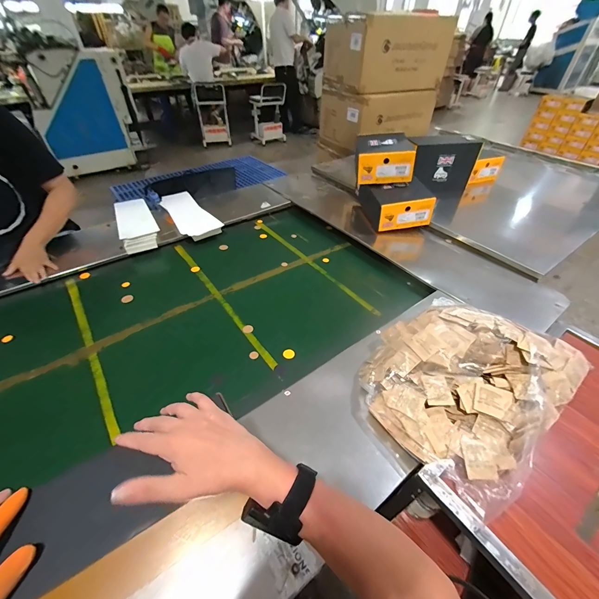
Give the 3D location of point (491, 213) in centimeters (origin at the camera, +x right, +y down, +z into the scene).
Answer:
(135.8, -61.2, 205.2)

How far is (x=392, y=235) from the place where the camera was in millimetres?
1142

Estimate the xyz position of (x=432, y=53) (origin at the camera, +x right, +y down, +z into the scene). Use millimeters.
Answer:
(848, -1567, 1843)

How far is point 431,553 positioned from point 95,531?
71.7 centimetres

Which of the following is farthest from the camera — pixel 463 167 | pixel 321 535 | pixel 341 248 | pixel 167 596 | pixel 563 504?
pixel 463 167

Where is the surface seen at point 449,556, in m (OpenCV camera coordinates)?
(0.340, 0.583, 0.658)

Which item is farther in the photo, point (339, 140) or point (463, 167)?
point (339, 140)

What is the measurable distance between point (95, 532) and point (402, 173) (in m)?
1.235

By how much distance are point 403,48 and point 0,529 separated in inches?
95.74

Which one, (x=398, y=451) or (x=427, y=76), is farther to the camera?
(x=427, y=76)

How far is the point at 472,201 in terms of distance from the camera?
150.6 cm

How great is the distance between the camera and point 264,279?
95.7cm

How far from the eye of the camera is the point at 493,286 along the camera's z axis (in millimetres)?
884

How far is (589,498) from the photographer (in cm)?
48.2

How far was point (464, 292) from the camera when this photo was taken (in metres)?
0.865

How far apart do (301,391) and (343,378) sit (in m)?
0.109

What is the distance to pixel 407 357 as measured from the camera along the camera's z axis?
0.602m

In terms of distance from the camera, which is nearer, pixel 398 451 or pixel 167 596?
pixel 167 596

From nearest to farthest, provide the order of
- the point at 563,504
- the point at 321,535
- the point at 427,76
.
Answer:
the point at 321,535, the point at 563,504, the point at 427,76

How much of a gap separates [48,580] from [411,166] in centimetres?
129.3

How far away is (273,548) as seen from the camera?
44.1cm

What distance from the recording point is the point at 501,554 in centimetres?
42.0

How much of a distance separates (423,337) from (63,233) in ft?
4.476
